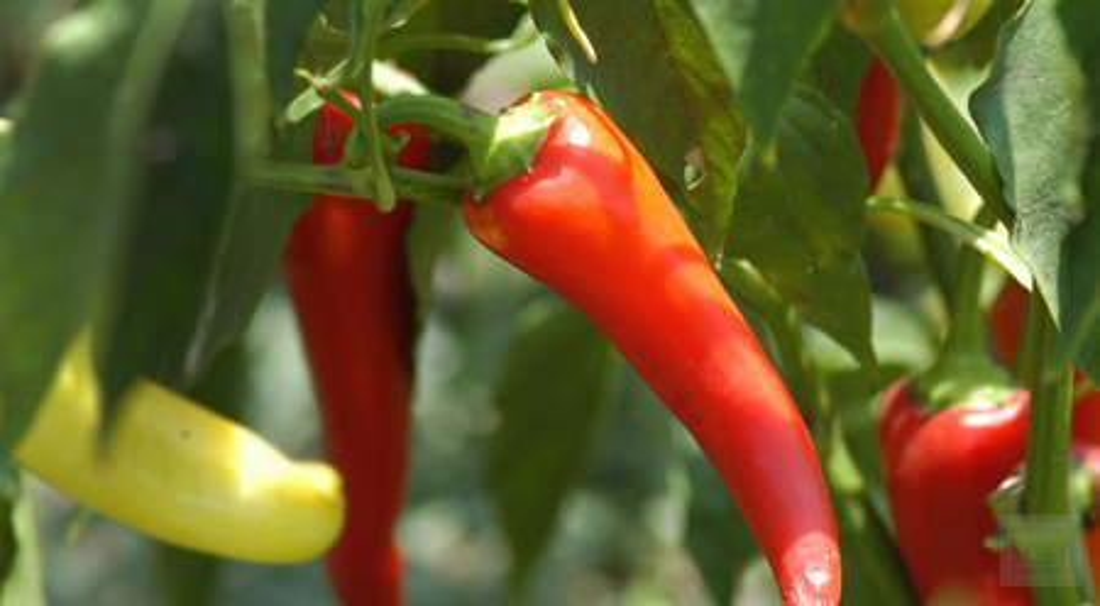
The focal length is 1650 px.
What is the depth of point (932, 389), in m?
0.407
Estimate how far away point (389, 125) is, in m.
0.345
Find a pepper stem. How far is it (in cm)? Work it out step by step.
Pixel: (480, 133)
Opposite edges: (377, 108), (539, 147)
Size in the image = sqrt((539 - 377)^2 + (147 - 108)^2) = 167 px
Real size: about 3.4 cm
Distance = focal length * real size / size in the image = 1650 * 3.4 / 167 = 33.6 cm
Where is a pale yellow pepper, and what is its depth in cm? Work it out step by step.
Pixel: (179, 470)
Opposite edges: (37, 414), (338, 533)
Size in the image = sqrt((338 - 37)^2 + (533 - 414)^2) = 324 px
Real size: about 7.4 cm
Distance = focal length * real size / size in the image = 1650 * 7.4 / 324 = 37.7 cm
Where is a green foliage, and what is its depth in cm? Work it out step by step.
Pixel: (810, 221)
Opposite edges: (788, 103), (869, 379)
Size in the image = sqrt((869 - 788)^2 + (379 - 103)^2) = 288 px
Real size: about 6.5 cm
Distance = focal length * real size / size in the image = 1650 * 6.5 / 288 = 37.2 cm
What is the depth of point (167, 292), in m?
0.251
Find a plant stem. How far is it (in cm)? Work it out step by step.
Pixel: (355, 182)
Opposite edges: (243, 172), (463, 191)
Size in the image = sqrt((463 - 243)^2 + (191 - 172)^2) = 221 px
Real size: about 4.6 cm
Distance = focal length * real size / size in the image = 1650 * 4.6 / 221 = 34.3 cm
